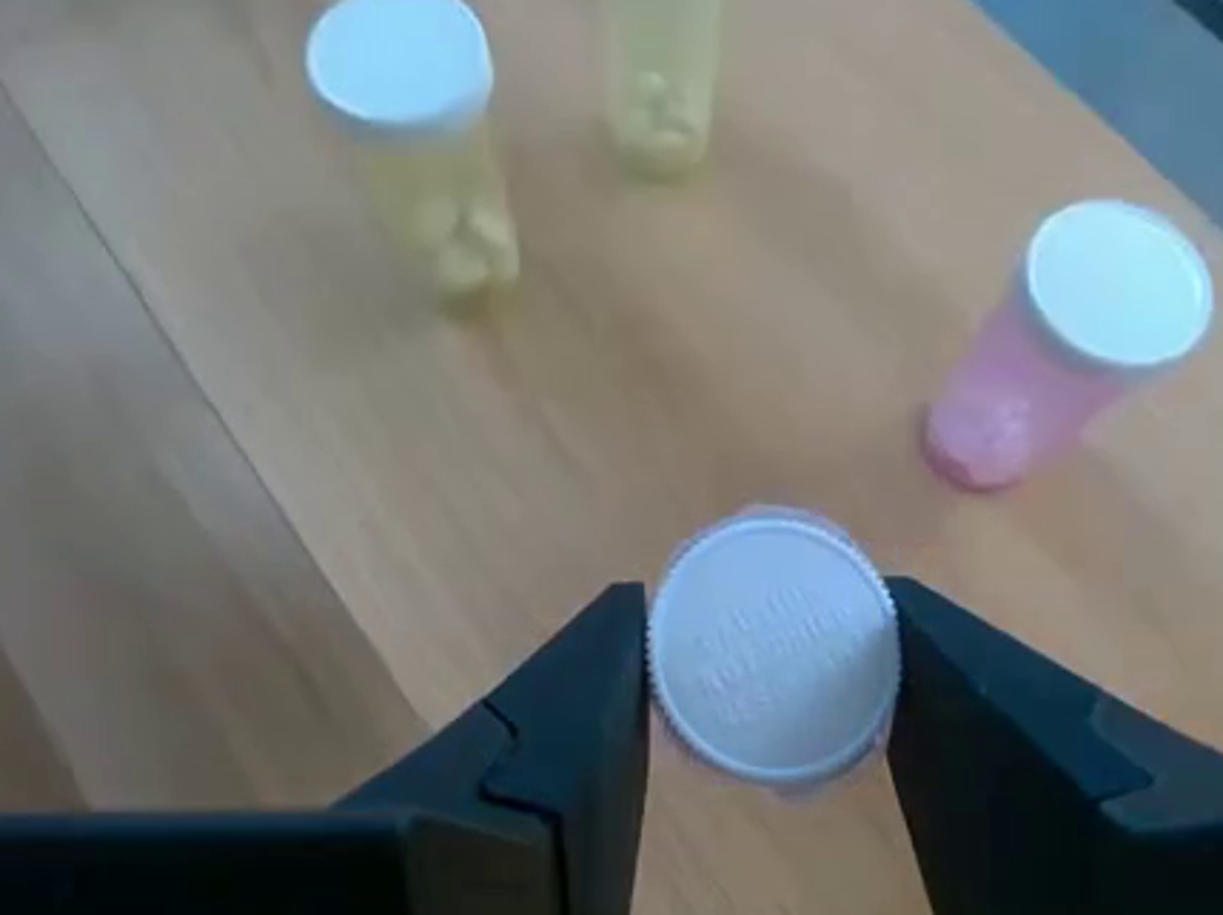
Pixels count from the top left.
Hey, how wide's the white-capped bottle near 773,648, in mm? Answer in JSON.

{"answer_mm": 25}

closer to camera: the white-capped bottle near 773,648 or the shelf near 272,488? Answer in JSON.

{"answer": "white-capped bottle"}

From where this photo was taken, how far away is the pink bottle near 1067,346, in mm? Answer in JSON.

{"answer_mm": 123}

